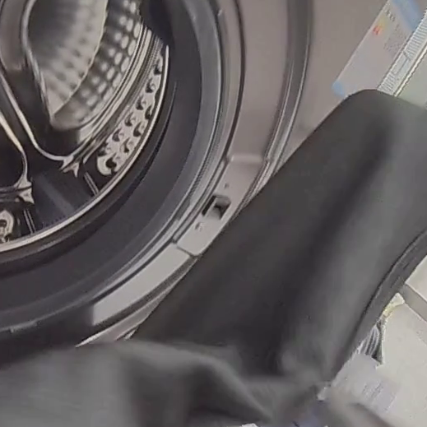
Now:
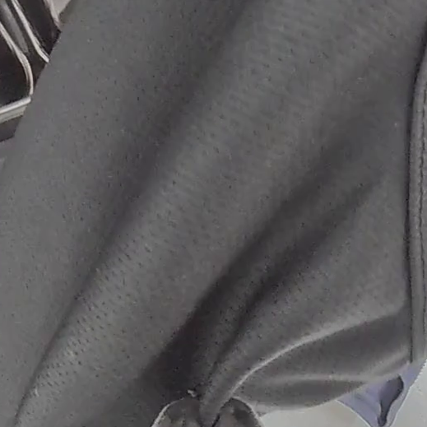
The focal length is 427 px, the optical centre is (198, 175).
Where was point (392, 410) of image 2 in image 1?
out of view
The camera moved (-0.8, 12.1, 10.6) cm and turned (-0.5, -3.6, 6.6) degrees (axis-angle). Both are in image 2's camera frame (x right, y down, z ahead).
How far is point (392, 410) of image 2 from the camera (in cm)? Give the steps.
In image 1: out of view, so can't triangulate
Depth by eye: about 47.2 cm
